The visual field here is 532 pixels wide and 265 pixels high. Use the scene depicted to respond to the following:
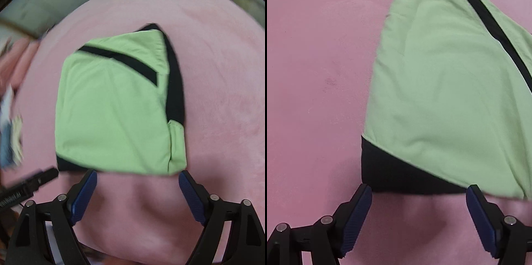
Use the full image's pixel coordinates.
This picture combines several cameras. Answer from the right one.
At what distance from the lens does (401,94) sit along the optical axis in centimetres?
19.9

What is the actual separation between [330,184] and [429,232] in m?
0.142

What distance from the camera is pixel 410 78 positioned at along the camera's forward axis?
7.95 inches

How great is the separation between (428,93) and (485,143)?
0.096 meters

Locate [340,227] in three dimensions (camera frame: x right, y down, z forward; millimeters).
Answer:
(-29, 43, 67)

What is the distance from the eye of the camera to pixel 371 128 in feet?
0.659

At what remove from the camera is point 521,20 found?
0.229m

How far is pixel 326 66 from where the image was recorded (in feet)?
0.695

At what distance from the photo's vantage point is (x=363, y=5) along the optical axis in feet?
0.735

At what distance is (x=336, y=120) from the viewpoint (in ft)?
0.671

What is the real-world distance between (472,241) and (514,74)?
10.19 inches

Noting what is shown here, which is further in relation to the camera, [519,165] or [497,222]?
[519,165]

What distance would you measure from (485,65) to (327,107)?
0.224 m

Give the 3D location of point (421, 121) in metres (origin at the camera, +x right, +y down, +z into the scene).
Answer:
(0.025, -0.013, 0.194)

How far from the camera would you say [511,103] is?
0.650 feet

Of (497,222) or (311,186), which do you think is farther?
(311,186)
